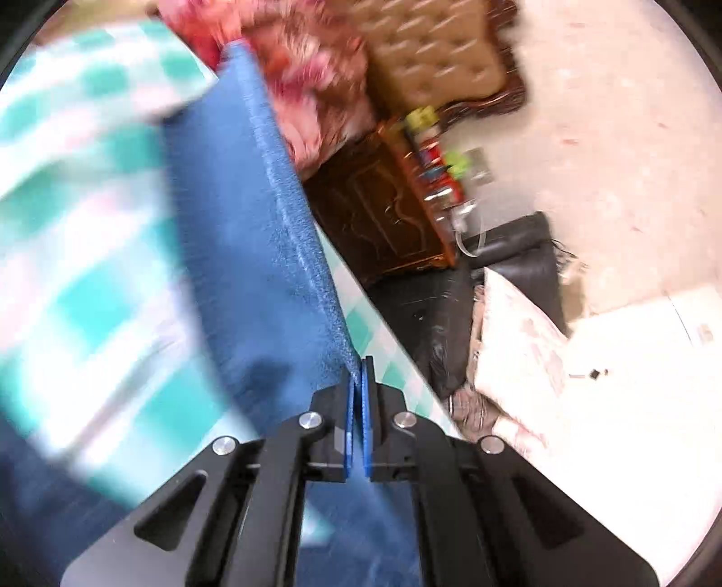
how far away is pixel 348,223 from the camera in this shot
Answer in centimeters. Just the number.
99
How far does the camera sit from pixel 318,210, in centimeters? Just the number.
99
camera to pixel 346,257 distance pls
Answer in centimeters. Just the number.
109
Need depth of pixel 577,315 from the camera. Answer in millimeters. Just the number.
1097
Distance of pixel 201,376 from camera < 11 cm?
no
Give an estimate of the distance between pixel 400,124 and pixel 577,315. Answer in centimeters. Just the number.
122
